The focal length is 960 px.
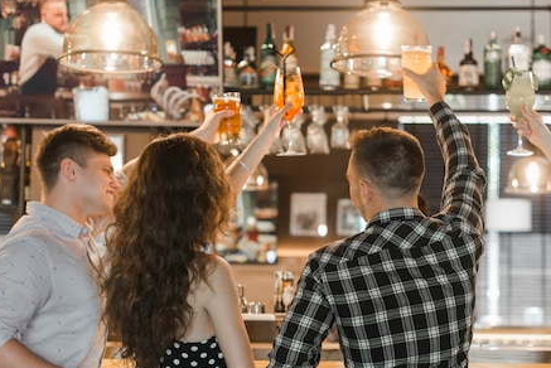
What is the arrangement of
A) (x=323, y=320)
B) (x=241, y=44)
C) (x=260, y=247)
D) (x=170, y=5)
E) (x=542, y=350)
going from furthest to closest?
(x=260, y=247) → (x=241, y=44) → (x=170, y=5) → (x=542, y=350) → (x=323, y=320)

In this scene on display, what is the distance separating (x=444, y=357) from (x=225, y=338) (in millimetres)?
520

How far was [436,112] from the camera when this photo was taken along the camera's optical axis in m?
2.71

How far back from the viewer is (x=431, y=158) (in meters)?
8.23

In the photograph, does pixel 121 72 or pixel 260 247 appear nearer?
pixel 121 72

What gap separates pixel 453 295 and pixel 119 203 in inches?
32.9

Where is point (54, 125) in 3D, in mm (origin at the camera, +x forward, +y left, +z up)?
(5163, 1174, 312)

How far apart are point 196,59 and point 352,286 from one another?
278 cm

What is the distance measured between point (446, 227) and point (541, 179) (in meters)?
4.47

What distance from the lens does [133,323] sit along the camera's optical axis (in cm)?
224

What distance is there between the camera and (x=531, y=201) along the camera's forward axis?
8449 mm

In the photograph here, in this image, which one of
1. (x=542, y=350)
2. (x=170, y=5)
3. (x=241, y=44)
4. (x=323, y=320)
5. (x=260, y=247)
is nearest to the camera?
(x=323, y=320)

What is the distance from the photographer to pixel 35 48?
4860 millimetres

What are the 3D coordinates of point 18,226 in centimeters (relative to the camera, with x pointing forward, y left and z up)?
(250, 66, -11)

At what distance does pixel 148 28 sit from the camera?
3366 millimetres

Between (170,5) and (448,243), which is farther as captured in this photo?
(170,5)

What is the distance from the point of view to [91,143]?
8.58ft

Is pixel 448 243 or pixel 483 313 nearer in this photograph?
pixel 448 243

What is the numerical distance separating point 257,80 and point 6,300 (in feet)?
10.2

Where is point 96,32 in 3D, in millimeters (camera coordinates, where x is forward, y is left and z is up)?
(3289, 608, 517)

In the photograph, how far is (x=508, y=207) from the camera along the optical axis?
325 inches

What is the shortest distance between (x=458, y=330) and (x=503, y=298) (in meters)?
6.56

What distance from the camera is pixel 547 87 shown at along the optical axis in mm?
4956
